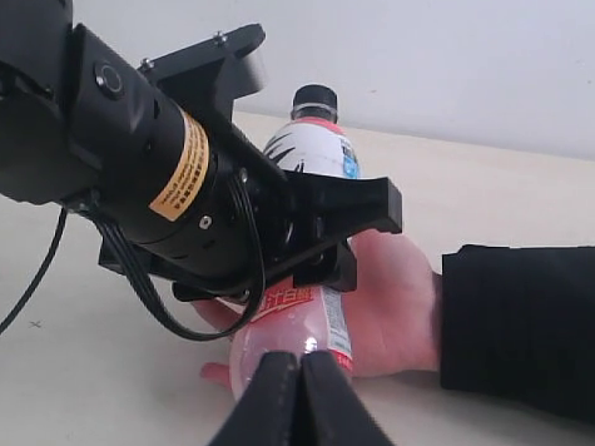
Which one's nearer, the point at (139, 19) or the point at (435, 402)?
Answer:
the point at (435, 402)
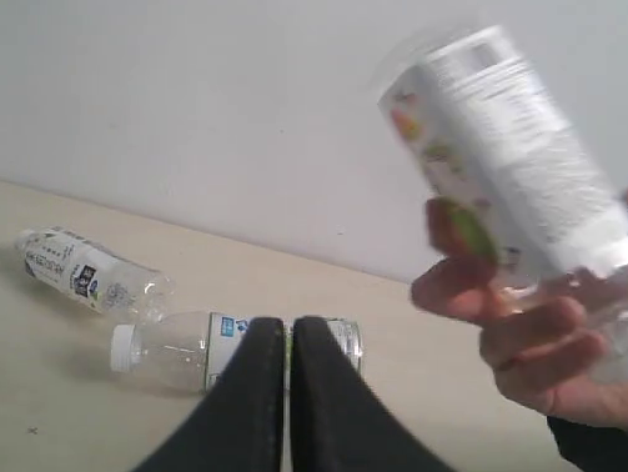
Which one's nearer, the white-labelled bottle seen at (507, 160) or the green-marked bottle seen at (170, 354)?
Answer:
the white-labelled bottle
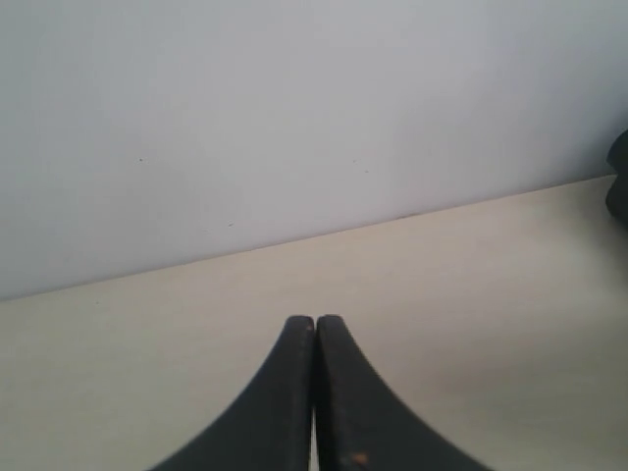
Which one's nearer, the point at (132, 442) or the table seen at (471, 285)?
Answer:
the point at (132, 442)
